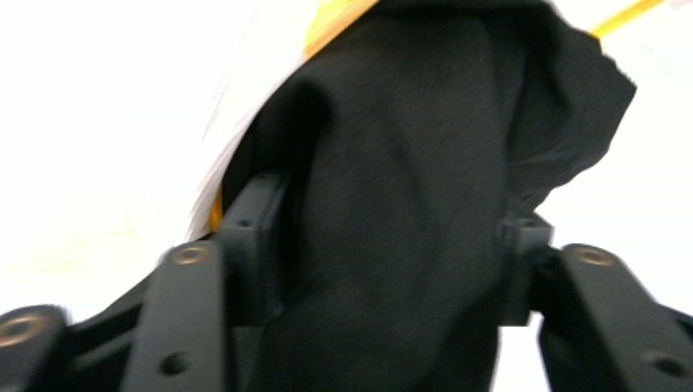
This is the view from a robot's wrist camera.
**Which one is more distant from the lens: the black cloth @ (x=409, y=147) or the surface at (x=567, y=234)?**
the surface at (x=567, y=234)

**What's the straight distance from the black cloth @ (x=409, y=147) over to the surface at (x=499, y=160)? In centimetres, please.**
2.0 cm

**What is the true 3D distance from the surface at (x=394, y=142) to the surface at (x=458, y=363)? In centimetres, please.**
5.0 cm

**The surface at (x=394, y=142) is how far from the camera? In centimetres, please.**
7.6 cm

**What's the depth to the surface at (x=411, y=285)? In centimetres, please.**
7.5 cm

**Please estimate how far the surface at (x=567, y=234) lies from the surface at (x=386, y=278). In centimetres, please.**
13.3 cm

